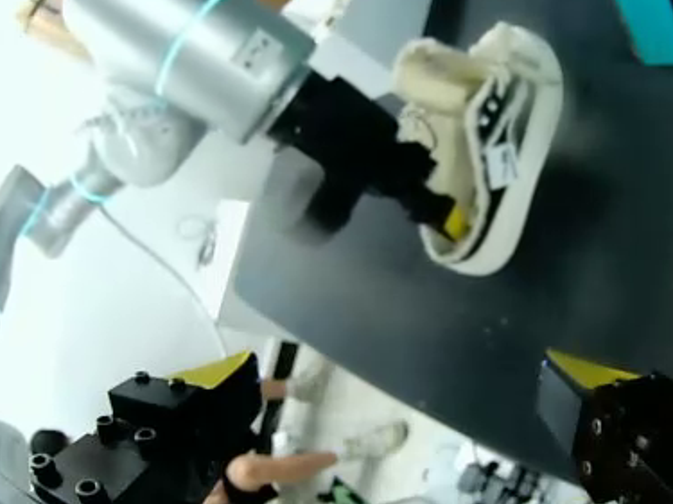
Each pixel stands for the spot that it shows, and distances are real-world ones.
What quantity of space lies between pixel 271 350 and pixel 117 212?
0.96 m

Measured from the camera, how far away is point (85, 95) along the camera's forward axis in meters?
1.22

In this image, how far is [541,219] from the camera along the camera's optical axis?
0.29m

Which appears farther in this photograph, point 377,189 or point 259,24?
point 377,189

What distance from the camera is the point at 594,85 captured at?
10.54 inches

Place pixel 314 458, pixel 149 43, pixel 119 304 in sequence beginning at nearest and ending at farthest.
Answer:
pixel 149 43
pixel 314 458
pixel 119 304

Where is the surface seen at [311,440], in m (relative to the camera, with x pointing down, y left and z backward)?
(0.886, 0.146, -1.642)

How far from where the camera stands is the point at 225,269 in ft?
4.34

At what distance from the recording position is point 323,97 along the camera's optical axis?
0.24 meters

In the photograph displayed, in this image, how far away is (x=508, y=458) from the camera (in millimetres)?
256

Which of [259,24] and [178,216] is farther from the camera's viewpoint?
[178,216]

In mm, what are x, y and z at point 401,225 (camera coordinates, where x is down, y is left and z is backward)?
(-31, -75, -437)

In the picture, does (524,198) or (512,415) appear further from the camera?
(524,198)

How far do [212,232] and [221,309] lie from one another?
41.6cm

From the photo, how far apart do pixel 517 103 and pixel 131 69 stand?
0.31 meters

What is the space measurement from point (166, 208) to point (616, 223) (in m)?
1.57

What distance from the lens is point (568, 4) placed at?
30.4cm

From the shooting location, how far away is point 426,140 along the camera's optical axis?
334 mm

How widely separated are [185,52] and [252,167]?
1.49 metres

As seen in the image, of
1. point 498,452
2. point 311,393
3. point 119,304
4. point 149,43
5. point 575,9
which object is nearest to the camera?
point 149,43

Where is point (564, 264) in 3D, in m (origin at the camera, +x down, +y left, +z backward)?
(0.013, -0.180, -0.264)

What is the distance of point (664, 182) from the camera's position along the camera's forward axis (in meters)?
0.20

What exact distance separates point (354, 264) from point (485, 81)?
286mm
